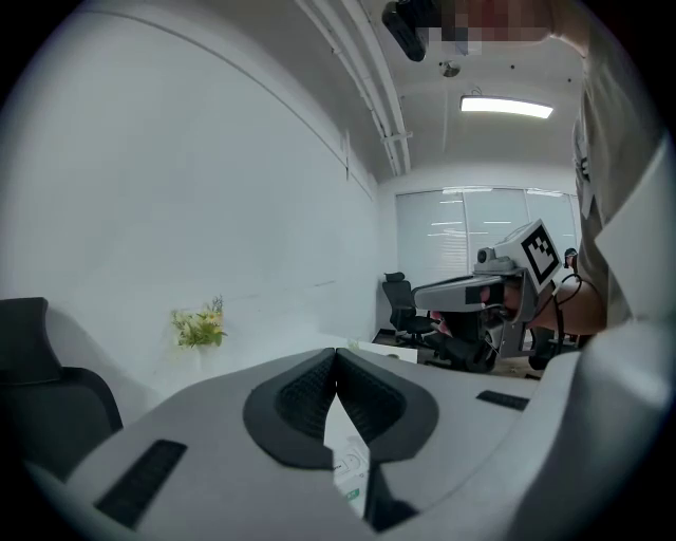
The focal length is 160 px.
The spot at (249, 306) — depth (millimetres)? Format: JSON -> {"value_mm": 480}
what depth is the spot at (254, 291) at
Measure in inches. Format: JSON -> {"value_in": 19}
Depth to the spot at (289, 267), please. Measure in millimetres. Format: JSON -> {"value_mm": 645}
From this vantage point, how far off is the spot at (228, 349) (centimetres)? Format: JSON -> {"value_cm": 41}
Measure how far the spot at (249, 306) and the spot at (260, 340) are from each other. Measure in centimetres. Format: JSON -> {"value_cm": 14}
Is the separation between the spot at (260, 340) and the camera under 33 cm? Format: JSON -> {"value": false}
